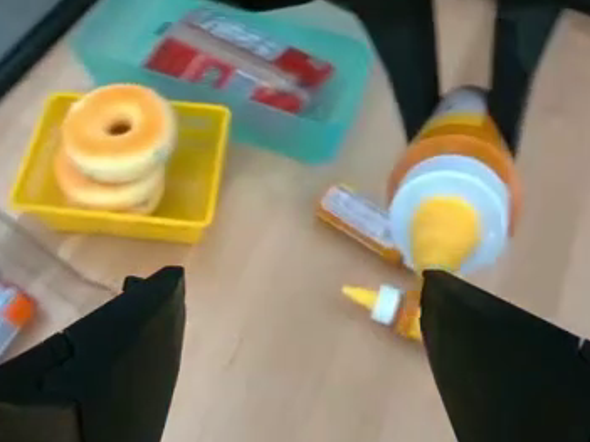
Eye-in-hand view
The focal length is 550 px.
Comparing how far the spot at (574, 113) and the spot at (525, 64) are from the camera, the farther is the spot at (574, 113).
The spot at (570, 271) and the spot at (190, 160) sit about 33.3 centimeters from each other.
The depth of the spot at (190, 160) is 47.5 centimeters.
In this image, the depth of the spot at (570, 271) is roughly 46.9 centimeters.
The 3D distance between the spot at (269, 94) and the spot at (210, 83) comes to 5.7 centimeters.
The estimated distance from the spot at (525, 64) to the spot at (574, 113) is 43.7 centimeters.
The spot at (210, 83) has a depth from the camera of 50.7 centimeters.
In this photo, of the spot at (269, 94) and the spot at (187, 429), the more distant one is the spot at (269, 94).
